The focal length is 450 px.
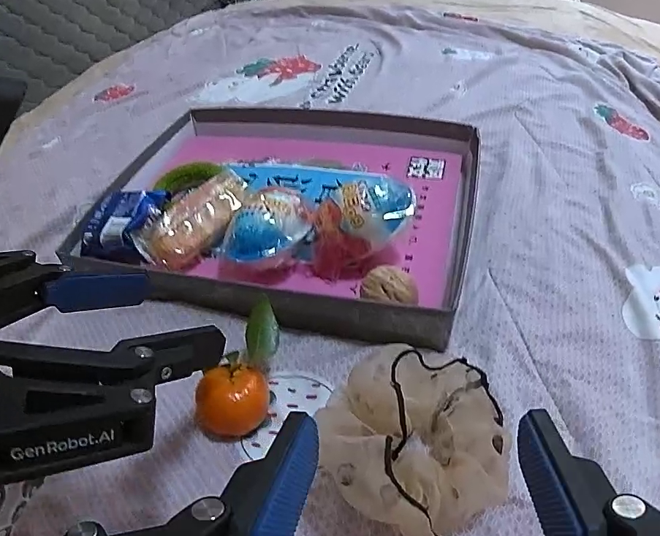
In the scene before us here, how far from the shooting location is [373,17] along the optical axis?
761 mm

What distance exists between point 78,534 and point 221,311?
0.218 m

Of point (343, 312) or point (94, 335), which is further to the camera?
point (94, 335)

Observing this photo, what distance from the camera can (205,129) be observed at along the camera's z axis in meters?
0.461

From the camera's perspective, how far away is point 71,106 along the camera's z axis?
1.953ft

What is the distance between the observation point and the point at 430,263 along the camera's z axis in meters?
0.298

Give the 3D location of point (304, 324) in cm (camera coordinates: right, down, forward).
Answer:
(-1.6, 3.4, 26.9)

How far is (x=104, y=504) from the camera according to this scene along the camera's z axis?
0.607 feet

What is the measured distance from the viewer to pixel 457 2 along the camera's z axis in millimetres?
979

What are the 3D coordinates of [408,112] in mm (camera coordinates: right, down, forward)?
(81, -175, 474)

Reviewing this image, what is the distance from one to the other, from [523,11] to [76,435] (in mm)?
1229

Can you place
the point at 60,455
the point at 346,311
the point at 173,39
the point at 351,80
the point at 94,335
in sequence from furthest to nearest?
the point at 173,39, the point at 351,80, the point at 94,335, the point at 346,311, the point at 60,455

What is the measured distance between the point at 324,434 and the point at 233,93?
19.00 inches

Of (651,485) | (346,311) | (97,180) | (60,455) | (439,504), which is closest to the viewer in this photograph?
(60,455)

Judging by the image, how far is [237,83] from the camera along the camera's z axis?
560 millimetres

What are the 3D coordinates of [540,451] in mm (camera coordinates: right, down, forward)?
(47, 43, 89)

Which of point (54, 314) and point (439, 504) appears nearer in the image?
point (439, 504)

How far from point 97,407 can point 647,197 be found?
435 mm

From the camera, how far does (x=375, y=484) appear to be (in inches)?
5.48

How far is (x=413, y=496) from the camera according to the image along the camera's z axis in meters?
0.139

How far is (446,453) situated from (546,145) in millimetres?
357

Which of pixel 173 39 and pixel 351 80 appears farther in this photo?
pixel 173 39

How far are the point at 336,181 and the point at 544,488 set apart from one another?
1.059 ft
